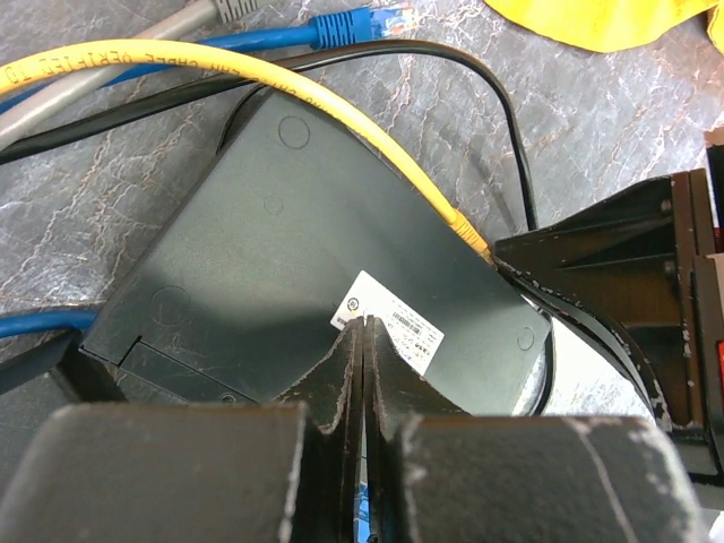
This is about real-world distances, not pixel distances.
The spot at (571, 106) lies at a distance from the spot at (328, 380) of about 208 mm.
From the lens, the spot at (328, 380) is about 92 mm away.
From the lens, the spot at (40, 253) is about 137 mm away.
